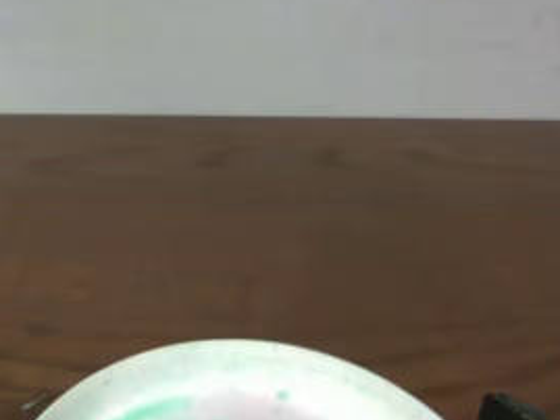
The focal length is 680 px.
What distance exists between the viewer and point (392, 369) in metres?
0.36

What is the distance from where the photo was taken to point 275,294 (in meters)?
0.40

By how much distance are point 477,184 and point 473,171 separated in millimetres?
19

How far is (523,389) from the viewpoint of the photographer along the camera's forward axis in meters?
0.36

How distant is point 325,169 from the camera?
0.55 meters

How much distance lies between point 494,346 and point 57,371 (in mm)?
228

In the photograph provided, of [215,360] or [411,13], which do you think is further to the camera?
[411,13]

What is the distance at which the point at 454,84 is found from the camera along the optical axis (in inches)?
24.57

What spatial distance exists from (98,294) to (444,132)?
0.36 m

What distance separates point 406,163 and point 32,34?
12.90 inches

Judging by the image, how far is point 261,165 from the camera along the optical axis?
1.784 feet

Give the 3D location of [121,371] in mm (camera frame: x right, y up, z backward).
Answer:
(-71, -73, -297)

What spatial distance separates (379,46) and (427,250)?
215 mm

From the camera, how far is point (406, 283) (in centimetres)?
42.7

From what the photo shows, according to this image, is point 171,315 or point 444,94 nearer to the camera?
point 171,315

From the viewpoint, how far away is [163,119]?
0.61 metres

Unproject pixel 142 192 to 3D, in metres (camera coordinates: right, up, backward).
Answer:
(-0.102, 0.013, -0.493)

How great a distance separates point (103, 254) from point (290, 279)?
0.12m

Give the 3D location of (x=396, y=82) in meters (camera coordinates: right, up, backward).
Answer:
(0.096, 0.110, -0.618)

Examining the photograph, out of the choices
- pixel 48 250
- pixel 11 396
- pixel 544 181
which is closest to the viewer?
pixel 11 396

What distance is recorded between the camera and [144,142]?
0.56 metres

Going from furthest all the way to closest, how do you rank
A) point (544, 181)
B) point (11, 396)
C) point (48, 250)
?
point (544, 181) > point (48, 250) > point (11, 396)
